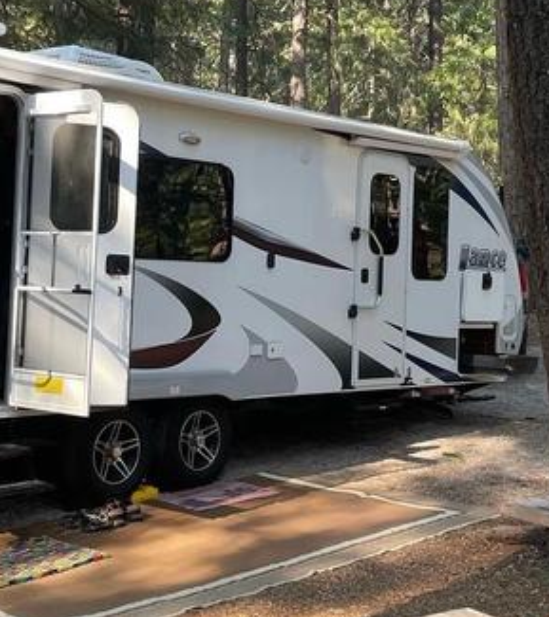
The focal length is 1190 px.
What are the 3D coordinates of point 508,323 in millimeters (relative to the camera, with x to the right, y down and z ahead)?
(2063, 133, 10711)

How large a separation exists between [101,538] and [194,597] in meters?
1.28

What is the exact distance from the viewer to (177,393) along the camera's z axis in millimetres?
7656

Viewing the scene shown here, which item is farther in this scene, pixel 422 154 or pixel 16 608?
pixel 422 154

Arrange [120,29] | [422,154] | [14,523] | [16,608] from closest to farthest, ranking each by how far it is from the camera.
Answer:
[16,608], [14,523], [422,154], [120,29]

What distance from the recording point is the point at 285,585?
5.62 metres

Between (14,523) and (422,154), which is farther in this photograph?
(422,154)

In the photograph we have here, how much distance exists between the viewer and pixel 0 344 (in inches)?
301

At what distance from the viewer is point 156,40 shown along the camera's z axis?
550 inches

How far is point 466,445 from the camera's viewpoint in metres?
9.54

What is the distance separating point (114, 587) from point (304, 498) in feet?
7.09

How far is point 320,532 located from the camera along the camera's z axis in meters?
6.65

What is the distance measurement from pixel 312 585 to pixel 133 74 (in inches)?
140

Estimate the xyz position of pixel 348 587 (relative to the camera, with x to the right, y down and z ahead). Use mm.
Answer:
(340, 1293, 5574)

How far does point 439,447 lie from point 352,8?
67.8 ft

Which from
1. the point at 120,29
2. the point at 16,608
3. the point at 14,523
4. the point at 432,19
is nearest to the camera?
the point at 16,608

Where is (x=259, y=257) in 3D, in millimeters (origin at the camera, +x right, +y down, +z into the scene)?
(-109, -358, 8308)

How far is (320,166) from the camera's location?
8.77m

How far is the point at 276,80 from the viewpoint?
30.1 m

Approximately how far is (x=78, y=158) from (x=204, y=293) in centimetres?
159

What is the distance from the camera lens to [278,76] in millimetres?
29905

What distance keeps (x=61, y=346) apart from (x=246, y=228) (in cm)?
196

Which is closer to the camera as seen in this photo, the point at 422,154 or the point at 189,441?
the point at 189,441
